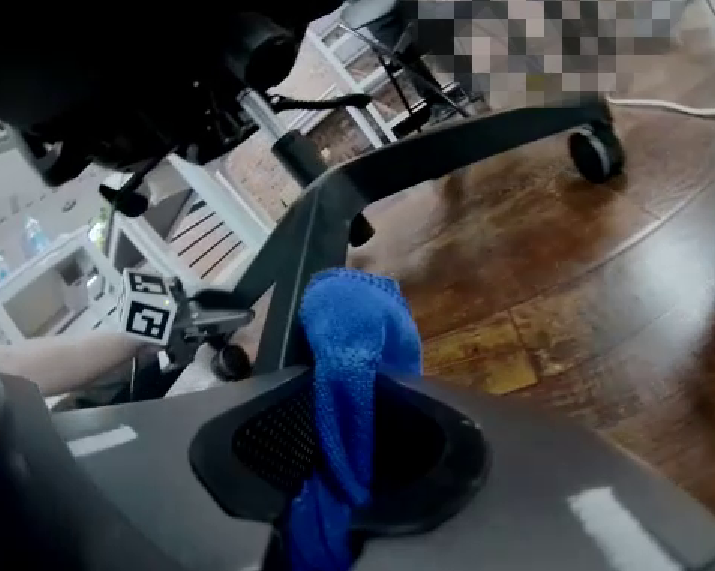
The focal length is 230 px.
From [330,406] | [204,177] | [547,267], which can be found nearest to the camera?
[330,406]

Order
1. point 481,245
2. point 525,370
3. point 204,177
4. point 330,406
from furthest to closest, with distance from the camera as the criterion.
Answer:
point 204,177 → point 481,245 → point 525,370 → point 330,406

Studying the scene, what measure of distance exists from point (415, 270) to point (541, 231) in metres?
0.16

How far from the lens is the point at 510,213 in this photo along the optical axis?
249mm

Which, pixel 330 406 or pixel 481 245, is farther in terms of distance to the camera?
pixel 481 245

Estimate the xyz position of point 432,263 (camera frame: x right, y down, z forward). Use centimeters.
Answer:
(9.9, -2.8, 29.1)

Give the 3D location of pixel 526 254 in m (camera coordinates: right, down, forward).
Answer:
(0.169, -0.027, 0.198)

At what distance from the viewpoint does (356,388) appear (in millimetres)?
89

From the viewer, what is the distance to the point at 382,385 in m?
0.09

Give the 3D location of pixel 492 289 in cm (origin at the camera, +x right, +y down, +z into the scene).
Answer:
(12.8, 0.7, 20.2)

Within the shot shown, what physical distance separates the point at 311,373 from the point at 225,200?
29.51 inches

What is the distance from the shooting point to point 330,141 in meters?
2.35

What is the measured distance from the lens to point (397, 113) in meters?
2.06

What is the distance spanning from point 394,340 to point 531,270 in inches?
6.53

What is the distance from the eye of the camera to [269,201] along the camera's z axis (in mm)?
2948

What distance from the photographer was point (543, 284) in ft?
0.55

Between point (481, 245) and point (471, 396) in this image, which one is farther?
point (481, 245)

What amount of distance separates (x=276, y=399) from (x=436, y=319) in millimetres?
184

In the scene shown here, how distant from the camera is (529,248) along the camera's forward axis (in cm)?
19.9

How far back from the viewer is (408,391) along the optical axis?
0.260ft

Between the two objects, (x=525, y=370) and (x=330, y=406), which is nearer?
(x=330, y=406)

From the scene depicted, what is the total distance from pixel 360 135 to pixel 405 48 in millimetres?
1912

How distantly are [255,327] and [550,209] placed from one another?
1.997 feet
